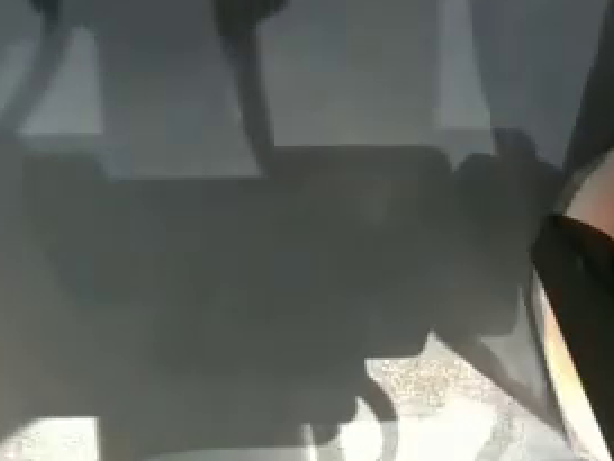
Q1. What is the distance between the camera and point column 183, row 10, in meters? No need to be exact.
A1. 0.14m.

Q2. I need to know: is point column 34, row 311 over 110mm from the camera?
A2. Yes.

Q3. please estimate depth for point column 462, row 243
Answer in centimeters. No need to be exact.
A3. 16cm.

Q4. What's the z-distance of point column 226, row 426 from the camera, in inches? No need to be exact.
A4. 6in.

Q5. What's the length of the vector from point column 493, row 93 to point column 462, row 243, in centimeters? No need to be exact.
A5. 3cm.

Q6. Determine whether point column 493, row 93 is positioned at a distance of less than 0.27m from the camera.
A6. Yes.

